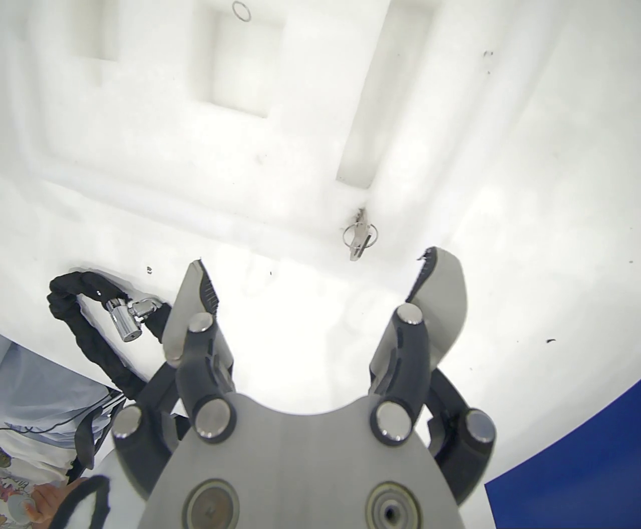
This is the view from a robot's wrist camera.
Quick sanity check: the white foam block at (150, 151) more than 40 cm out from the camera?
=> No
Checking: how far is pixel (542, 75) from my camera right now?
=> 12.3 cm
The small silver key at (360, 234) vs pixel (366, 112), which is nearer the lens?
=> Pixel (366, 112)
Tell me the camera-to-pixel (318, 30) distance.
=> 10.9 cm
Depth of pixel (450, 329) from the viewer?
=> 8.1 cm
